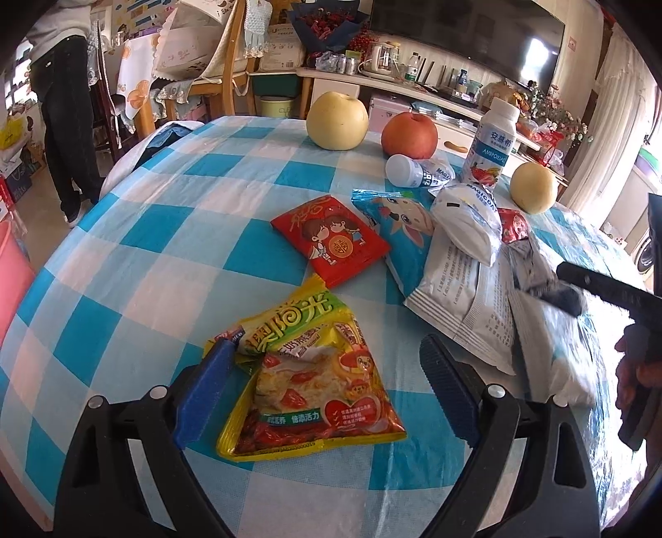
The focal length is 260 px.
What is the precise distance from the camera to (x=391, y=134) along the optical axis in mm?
286

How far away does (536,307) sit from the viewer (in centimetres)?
14.2

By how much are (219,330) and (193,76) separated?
4.852ft

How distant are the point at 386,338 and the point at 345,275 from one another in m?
0.048

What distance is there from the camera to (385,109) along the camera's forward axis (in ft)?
3.586

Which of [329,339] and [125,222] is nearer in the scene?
[329,339]

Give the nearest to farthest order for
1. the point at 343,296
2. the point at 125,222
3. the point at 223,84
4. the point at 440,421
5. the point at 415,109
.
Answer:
1. the point at 440,421
2. the point at 343,296
3. the point at 125,222
4. the point at 223,84
5. the point at 415,109

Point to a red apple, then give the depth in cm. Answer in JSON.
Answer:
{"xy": [409, 135], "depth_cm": 27.3}

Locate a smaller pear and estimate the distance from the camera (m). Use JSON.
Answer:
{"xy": [532, 187], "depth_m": 0.260}

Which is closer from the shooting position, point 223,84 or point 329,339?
point 329,339

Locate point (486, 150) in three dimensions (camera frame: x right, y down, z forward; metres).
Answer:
(0.203, -0.153, 0.250)

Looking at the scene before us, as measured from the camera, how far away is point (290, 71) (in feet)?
3.558

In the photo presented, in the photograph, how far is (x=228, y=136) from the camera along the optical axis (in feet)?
1.038

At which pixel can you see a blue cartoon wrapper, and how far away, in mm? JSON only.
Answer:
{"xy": [396, 231], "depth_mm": 169}

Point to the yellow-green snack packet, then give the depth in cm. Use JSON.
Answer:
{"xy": [306, 377], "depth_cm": 10.4}

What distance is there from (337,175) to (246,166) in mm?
102

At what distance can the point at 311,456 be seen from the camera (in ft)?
0.321

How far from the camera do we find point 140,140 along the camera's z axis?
947 mm

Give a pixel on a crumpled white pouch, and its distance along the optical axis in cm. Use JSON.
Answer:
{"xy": [467, 223], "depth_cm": 12.9}

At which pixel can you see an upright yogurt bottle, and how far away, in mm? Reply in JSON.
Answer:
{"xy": [492, 140], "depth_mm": 238}

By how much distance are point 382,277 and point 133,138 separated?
4.903ft

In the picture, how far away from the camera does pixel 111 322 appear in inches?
4.79

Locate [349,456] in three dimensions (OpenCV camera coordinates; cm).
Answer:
(1.1, 9.1, 9.9)
